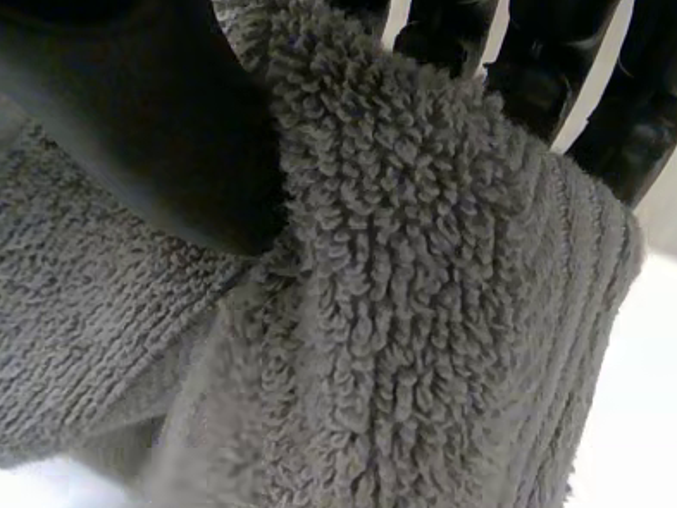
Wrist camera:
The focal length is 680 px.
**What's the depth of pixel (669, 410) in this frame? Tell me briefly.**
The distance between the lens and pixel (669, 410) is 44.8 centimetres.

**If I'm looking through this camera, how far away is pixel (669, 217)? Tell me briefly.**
The camera is separated from pixel (669, 217) by 61.6 centimetres.

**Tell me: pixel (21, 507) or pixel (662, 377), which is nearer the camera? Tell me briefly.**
In the depth comparison of pixel (21, 507) and pixel (662, 377), the closer one is pixel (21, 507).

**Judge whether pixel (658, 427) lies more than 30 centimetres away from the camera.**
yes

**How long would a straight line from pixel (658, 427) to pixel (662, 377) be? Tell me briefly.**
Measured in 3D, the distance from pixel (658, 427) to pixel (662, 377) is 5.5 centimetres.

